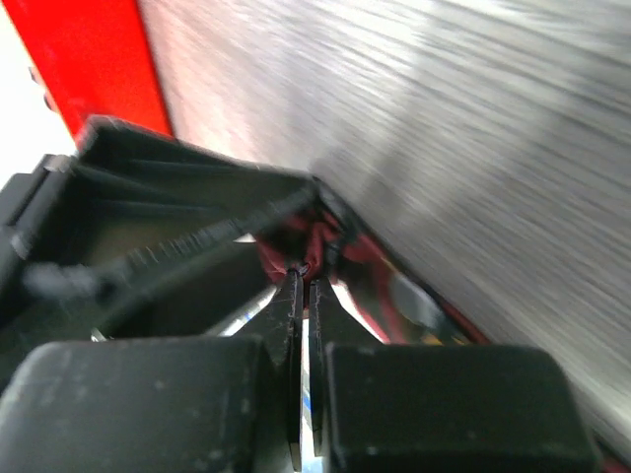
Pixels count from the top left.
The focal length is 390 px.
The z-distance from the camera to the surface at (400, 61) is 97mm.
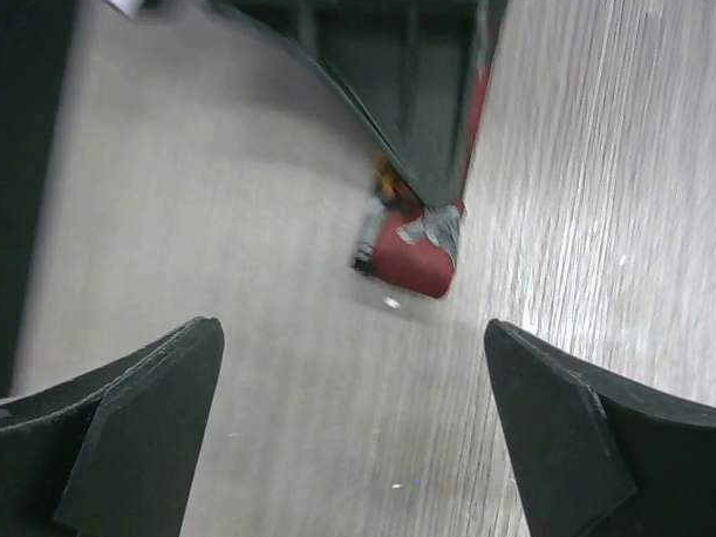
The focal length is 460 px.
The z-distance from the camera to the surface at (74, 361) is 229mm.
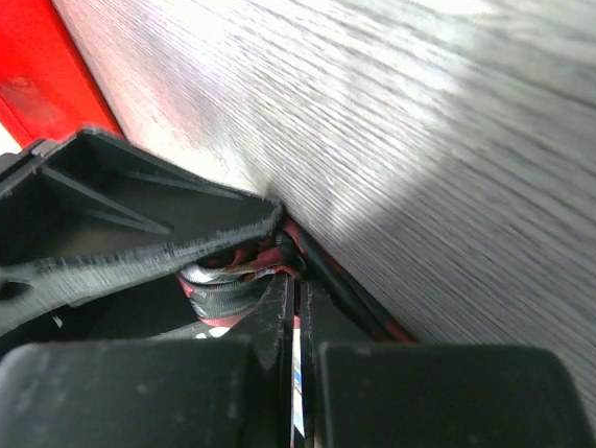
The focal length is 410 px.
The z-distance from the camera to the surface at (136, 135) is 328mm.
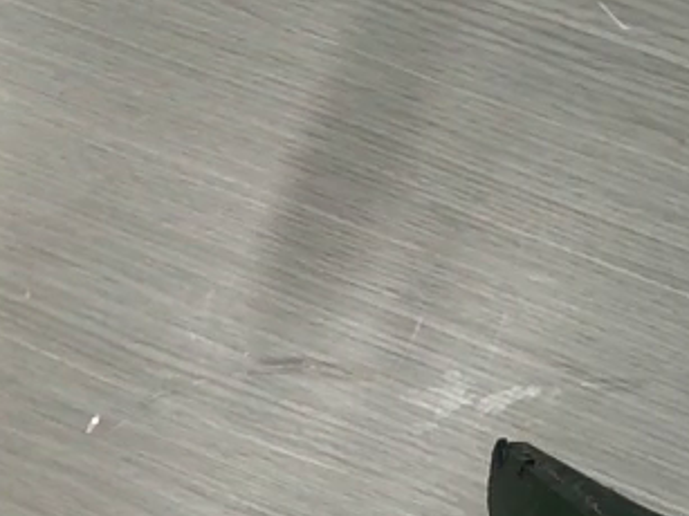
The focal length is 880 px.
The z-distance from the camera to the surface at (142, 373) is 317mm.
